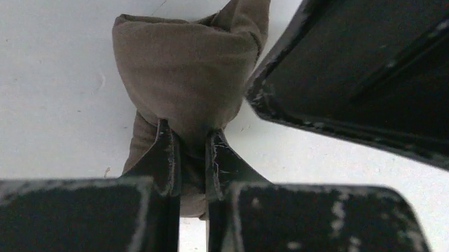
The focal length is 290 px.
The z-distance from the camera to the brown fabric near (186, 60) is 113mm.
I need to move sideways to line up with the brown fabric, and the move is 4mm left.
